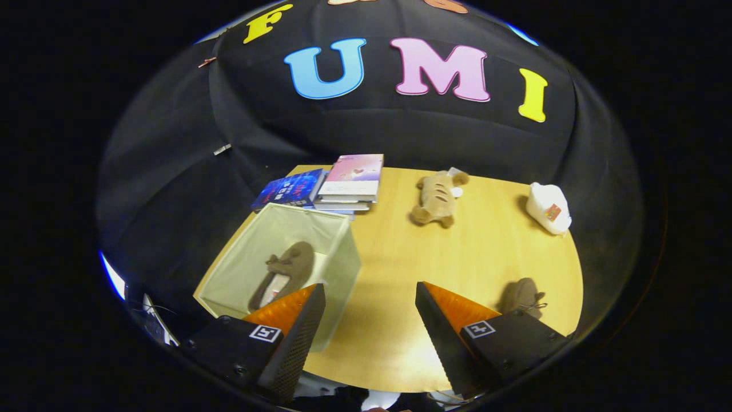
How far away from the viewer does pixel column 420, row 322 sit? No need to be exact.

29 centimetres.

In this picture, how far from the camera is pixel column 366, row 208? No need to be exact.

50 centimetres.

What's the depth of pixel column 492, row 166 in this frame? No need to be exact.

67 centimetres.

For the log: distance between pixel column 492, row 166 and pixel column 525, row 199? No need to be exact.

24 centimetres.

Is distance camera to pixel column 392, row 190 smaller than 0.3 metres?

No.

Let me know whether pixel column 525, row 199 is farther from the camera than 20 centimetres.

Yes.

